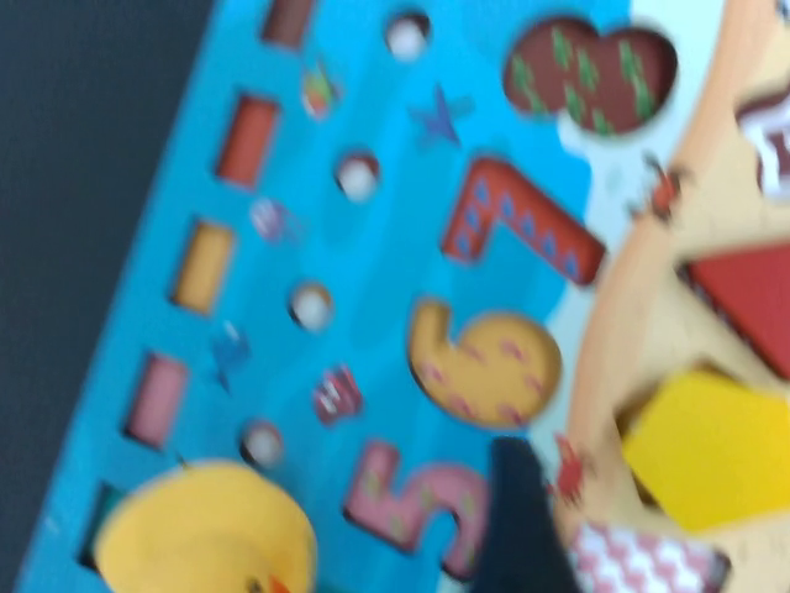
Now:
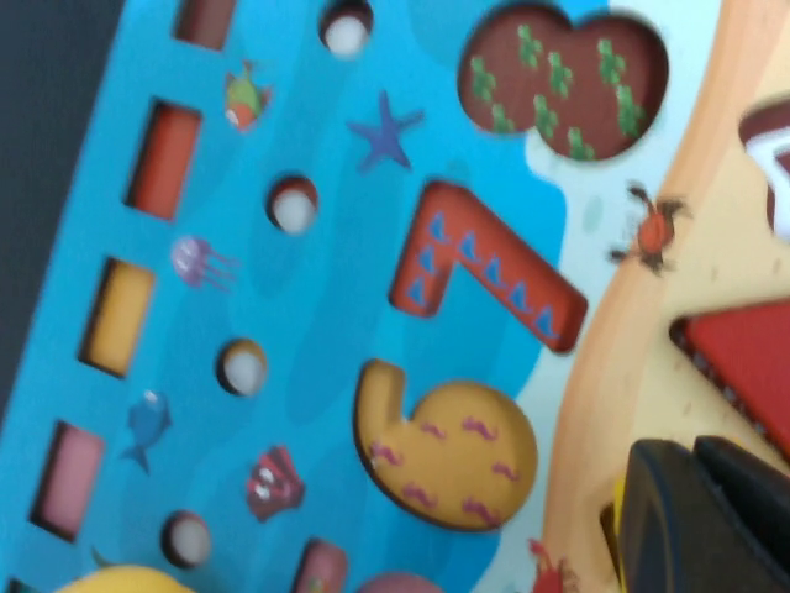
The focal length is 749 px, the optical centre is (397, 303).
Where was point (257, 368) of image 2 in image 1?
[324, 306]
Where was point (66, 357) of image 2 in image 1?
[156, 299]
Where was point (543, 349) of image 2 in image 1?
[569, 285]
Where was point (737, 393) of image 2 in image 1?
[731, 317]
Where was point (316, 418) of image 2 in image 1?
[376, 347]
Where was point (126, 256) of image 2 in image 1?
[211, 216]
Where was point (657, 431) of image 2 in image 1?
[664, 348]
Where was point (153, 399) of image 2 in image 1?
[232, 332]
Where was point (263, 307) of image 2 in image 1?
[329, 254]
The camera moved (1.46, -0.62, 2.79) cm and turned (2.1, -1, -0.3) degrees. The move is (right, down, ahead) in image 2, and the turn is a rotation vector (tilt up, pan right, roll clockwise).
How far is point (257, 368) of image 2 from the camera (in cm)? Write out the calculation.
Same point in image 1: (324, 306)
Lens distortion: small
Without the rotation = (324, 306) rotated by (-2.1, 1, 0.3) degrees = (337, 333)
Parallax in x = 337 − 257 = 80 px
Pixels from centre = 337 − 397 = -60 px
Depth = (focal length × move right − pixels from centre × move ahead) / parallax = (749 × 1.46 − (-60) × 2.79) / 80 = (1093.54 − (-167.4)) / 80 = 1260.94 / 80 = 15.8 cm
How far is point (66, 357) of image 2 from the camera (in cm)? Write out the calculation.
Same point in image 1: (156, 299)
Lens distortion: small
Without the rotation = (156, 299) rotated by (-2.1, 1, 0.3) degrees = (170, 325)
Parallax in x = 170 − 66 = 104 px
Pixels from centre = 170 − 397 = -227 px
Depth = (focal length × move right − pixels from centre × move ahead) / parallax = (749 × 1.46 − (-227) × 2.79) / 104 = (1093.54 − (-633.33)) / 104 = 1726.87 / 104 = 16.6 cm
